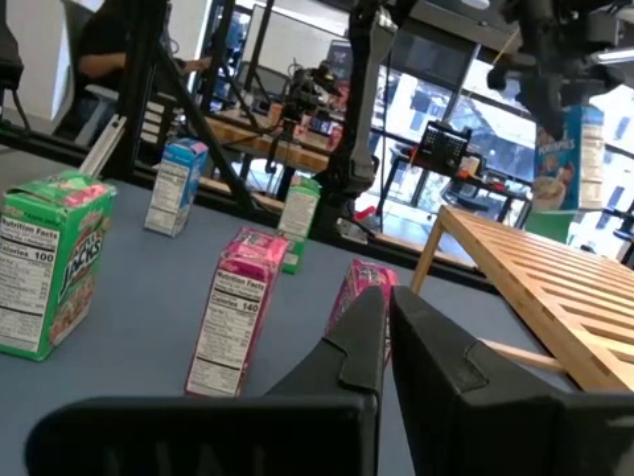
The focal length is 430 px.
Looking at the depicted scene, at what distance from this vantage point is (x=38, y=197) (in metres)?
0.286

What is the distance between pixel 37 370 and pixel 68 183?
0.133m

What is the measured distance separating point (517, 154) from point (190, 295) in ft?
14.673

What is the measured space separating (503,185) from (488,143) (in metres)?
0.461

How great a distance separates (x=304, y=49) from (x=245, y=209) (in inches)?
125.87

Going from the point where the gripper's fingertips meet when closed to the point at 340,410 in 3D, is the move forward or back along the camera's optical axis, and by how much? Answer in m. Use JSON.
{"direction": "back", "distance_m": 0.072}

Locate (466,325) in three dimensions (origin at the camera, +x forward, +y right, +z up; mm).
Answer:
(615, 220, -129)

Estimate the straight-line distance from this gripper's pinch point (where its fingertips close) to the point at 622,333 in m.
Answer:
0.209

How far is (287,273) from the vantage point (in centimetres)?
60.3

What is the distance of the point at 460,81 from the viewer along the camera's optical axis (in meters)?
4.085

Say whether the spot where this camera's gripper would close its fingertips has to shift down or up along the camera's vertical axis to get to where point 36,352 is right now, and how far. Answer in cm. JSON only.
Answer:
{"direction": "down", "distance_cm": 6.1}

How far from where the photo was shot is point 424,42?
406.2 centimetres

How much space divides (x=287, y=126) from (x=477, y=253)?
1695 mm

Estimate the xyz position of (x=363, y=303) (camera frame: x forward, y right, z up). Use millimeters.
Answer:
(94, 10, -14)

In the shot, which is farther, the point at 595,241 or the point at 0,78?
the point at 595,241

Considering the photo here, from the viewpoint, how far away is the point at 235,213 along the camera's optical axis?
0.766 meters

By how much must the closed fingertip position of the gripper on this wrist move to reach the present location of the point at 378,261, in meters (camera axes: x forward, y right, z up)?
(0.671, 0.093, -0.023)

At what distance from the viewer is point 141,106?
0.720m

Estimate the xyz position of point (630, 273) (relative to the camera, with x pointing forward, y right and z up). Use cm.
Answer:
(45.7, 35.4, -4.0)

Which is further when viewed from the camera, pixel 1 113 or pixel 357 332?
pixel 1 113

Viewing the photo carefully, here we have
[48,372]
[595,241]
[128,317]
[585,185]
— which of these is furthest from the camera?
[595,241]

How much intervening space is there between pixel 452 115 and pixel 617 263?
409.9 cm

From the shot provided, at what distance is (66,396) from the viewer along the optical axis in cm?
30.2

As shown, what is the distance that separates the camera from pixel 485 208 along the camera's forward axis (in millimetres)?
4461

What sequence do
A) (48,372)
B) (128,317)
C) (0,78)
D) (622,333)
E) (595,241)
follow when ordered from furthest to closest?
(595,241) → (0,78) → (128,317) → (48,372) → (622,333)

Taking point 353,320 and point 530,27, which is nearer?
point 353,320

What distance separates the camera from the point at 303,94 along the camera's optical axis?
174.9cm
